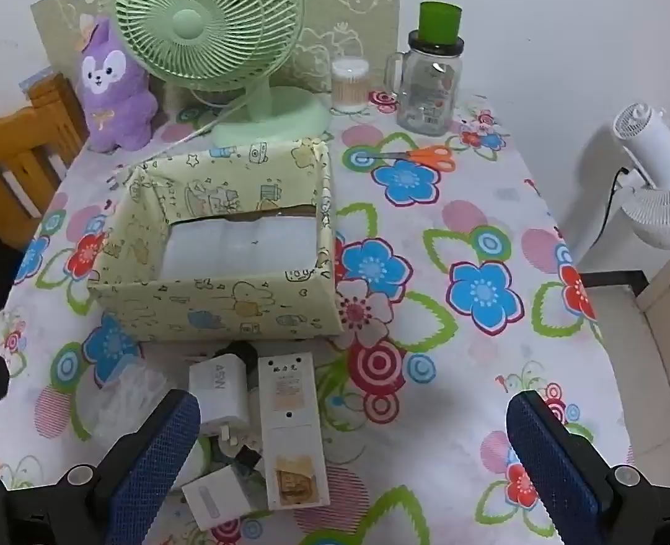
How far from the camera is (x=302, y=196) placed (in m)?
0.380

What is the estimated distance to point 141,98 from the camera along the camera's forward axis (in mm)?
476

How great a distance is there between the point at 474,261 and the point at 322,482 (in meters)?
0.259

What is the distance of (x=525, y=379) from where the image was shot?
29.7cm

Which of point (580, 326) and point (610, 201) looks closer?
point (580, 326)

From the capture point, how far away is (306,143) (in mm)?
336

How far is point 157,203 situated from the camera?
365mm

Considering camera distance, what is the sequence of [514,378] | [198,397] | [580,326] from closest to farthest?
[198,397]
[514,378]
[580,326]

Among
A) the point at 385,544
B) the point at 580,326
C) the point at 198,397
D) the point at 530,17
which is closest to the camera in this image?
the point at 385,544

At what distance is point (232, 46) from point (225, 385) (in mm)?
312

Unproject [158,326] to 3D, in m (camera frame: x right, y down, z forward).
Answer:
(-0.151, 0.045, 0.299)

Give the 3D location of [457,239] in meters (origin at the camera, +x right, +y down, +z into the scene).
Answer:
(0.129, -0.035, 0.389)

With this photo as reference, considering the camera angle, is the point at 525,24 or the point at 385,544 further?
the point at 525,24

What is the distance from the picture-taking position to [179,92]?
558 millimetres

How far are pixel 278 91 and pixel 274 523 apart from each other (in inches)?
21.84

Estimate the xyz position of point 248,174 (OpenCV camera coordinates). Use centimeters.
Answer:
(-8.4, -9.5, 35.5)

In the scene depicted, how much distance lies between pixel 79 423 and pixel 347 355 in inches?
10.55

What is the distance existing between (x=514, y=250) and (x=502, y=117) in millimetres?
381

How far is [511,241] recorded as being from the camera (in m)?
0.387

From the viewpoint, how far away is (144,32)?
29.9 centimetres

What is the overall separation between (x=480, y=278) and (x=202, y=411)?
28.2 centimetres

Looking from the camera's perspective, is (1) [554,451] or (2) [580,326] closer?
(1) [554,451]

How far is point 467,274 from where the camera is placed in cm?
36.4
